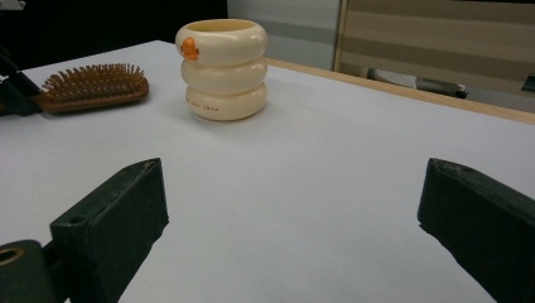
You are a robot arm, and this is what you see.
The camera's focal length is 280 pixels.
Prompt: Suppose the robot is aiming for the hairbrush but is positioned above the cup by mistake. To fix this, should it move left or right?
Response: left

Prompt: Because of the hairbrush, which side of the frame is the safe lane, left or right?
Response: right

